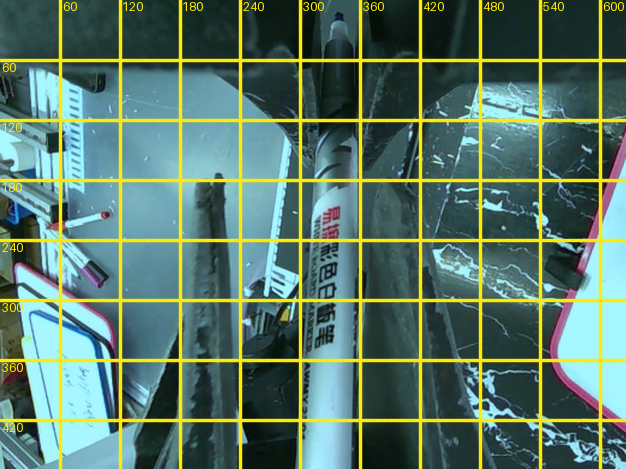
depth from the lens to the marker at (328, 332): 9.2 cm
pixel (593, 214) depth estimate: 34.1 cm
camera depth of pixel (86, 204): 69.6 cm
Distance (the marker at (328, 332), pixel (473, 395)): 40.3 cm
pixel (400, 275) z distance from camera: 8.9 cm
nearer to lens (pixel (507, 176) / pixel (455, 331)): pixel (507, 176)
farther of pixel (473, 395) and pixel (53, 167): pixel (53, 167)
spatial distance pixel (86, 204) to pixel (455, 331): 55.0 cm
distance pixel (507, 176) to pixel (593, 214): 6.9 cm
